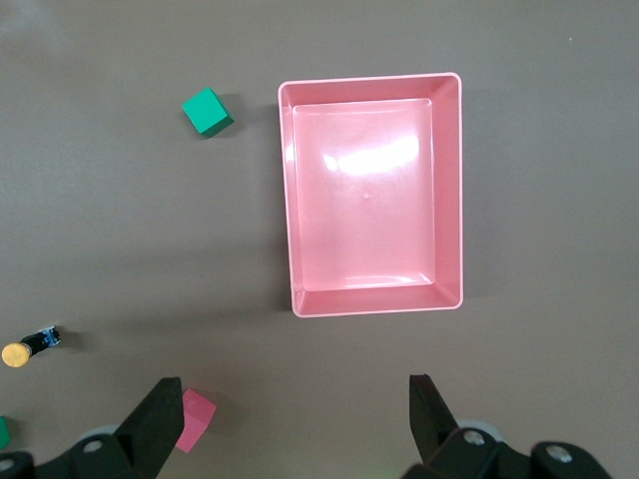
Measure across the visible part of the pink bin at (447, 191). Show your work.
Actual size ≈ 32.5 cm
Edges: (369, 78), (381, 312)
Size in the image = √((381 - 369)² + (312 - 78)²) = 234 px
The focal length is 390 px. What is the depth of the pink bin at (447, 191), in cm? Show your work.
Distance = focal length × actual size / size in the image = 390 × 32.5 / 234 = 54.2 cm
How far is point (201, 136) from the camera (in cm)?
61.0
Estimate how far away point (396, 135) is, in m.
0.61
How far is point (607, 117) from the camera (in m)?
0.60
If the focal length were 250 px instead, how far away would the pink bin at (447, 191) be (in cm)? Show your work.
Distance = focal length × actual size / size in the image = 250 × 32.5 / 234 = 34.7 cm
